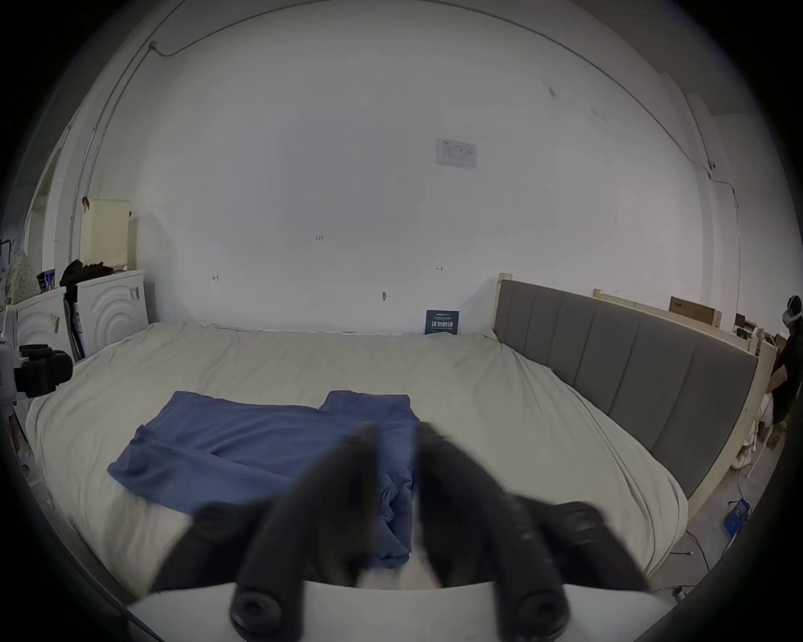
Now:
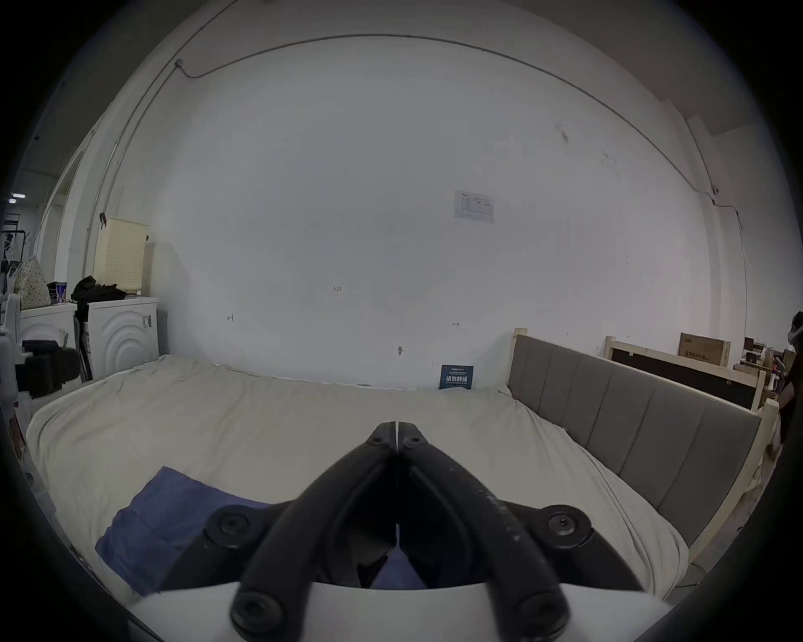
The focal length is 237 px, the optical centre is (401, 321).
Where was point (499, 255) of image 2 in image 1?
[482, 201]
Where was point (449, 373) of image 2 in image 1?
[435, 319]
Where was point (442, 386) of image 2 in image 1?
[427, 331]
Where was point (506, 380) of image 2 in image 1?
[492, 325]
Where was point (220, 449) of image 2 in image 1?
[205, 395]
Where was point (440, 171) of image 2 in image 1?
[421, 121]
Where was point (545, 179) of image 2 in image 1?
[531, 130]
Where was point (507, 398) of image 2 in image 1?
[493, 342]
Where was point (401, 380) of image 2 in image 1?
[386, 327]
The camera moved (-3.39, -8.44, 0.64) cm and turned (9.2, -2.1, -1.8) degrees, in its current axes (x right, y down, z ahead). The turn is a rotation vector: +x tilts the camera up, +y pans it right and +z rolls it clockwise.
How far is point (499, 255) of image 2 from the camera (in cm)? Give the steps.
Match in image 1: (482, 201)
Lens distortion: too large to triangulate
Estimated depth ≈ 117.5 cm
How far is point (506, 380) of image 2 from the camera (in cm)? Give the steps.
Match in image 1: (492, 325)
Lens distortion: too large to triangulate
Estimated depth ≈ 114.3 cm
